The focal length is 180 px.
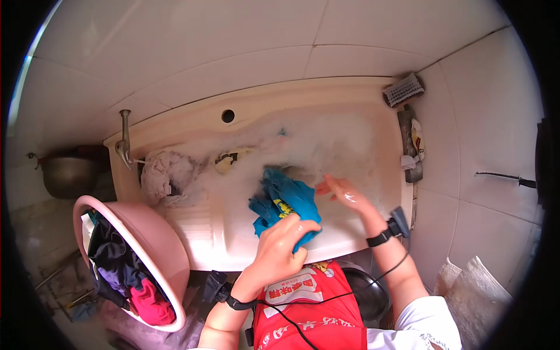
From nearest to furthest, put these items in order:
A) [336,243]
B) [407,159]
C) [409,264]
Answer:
[409,264] < [407,159] < [336,243]

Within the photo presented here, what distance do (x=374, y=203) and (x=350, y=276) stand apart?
574 mm

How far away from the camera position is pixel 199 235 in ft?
1.594

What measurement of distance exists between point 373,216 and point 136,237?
494 mm

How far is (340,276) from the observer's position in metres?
0.497

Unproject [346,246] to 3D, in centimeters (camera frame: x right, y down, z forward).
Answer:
(20.2, 24.2, 45.8)

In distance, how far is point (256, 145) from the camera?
52.0 centimetres

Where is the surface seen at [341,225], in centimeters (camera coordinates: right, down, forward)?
(20.3, 19.3, 52.1)

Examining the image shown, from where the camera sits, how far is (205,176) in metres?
0.540

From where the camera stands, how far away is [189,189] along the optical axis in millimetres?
534

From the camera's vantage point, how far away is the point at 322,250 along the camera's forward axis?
46.7cm

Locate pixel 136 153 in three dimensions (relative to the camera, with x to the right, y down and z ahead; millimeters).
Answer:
(-524, -40, 510)

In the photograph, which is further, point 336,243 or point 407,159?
point 336,243

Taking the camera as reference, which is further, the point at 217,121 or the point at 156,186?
the point at 156,186

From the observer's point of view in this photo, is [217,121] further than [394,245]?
Yes

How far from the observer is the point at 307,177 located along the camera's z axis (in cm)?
55.0

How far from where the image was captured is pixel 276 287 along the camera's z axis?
0.501 meters

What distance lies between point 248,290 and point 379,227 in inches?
11.04

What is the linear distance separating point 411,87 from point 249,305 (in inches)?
23.31

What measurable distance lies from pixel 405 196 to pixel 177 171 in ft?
2.363

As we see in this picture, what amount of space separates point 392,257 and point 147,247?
0.516m

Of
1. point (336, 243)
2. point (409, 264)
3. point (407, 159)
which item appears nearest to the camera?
point (409, 264)

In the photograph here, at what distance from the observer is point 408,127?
0.393 m
